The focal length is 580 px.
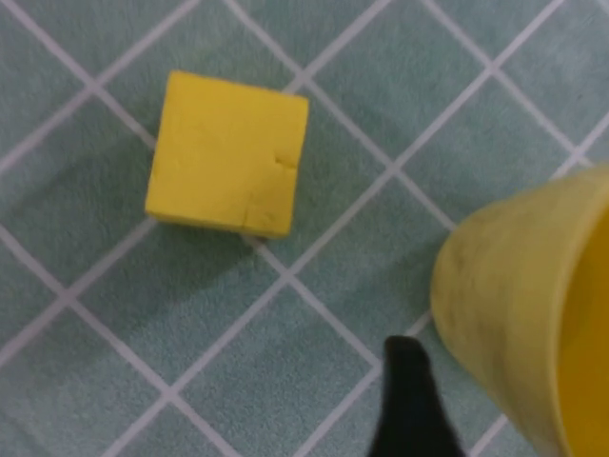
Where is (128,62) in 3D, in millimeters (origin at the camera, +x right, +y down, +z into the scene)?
(-59, -57, 193)

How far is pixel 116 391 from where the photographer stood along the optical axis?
17.8cm

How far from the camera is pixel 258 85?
0.645 feet

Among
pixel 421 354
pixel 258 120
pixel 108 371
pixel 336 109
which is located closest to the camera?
pixel 421 354

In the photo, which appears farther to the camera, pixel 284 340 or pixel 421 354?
pixel 284 340

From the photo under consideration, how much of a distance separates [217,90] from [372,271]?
80mm

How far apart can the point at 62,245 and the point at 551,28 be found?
189 millimetres

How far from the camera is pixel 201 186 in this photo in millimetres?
151

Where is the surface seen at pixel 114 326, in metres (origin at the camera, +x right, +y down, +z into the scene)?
(-0.059, 0.028, 0.180)

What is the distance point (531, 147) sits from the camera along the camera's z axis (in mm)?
210

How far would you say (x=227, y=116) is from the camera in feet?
0.505

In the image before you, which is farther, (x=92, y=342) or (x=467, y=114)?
(x=467, y=114)

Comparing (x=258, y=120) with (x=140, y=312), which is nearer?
(x=258, y=120)

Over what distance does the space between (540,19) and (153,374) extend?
186 mm

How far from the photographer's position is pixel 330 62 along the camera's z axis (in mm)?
203

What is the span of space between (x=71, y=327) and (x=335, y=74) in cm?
12.0

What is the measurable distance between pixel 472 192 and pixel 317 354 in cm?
7.9

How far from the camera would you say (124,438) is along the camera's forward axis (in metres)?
0.177

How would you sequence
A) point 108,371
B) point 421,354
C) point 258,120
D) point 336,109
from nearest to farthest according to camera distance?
point 421,354 < point 258,120 < point 108,371 < point 336,109

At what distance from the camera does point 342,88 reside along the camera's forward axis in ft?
0.665

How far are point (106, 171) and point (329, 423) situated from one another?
0.355 feet

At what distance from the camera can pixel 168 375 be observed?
0.594 feet

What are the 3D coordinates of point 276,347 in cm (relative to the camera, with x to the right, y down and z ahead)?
(-1.0, 3.6, 18.7)
